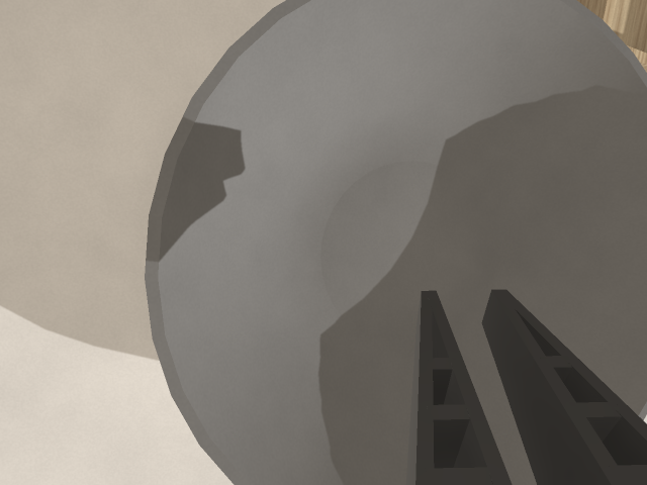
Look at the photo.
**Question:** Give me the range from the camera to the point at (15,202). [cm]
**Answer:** Approx. 12.6 cm

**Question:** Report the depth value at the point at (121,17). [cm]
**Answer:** Approx. 12.8 cm

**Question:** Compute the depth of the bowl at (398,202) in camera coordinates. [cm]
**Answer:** Approx. 14.5 cm

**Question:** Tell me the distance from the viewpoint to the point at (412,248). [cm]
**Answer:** Approx. 14.7 cm

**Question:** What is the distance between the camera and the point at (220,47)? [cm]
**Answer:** Approx. 13.4 cm

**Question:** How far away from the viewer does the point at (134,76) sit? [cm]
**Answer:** Approx. 13.0 cm

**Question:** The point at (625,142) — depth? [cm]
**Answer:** Approx. 12.7 cm

